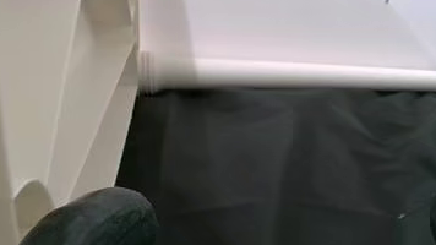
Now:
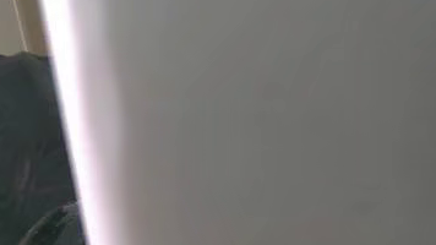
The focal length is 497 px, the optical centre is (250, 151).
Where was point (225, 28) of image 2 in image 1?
out of view
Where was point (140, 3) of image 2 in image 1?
out of view
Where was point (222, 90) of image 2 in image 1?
out of view
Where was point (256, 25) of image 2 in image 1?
out of view
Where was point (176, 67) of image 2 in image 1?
out of view
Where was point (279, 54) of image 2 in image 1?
out of view
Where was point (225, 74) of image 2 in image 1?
out of view
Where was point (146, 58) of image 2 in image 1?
out of view
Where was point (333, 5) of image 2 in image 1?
out of view
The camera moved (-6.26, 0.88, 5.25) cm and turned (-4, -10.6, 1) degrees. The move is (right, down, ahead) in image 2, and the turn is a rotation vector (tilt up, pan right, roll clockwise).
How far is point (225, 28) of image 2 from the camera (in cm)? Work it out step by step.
In image 1: out of view, so can't triangulate
Depth by eye ≈ 4.4 cm
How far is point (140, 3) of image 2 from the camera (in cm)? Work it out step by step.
In image 1: out of view, so can't triangulate
Depth by eye ≈ 4.3 cm
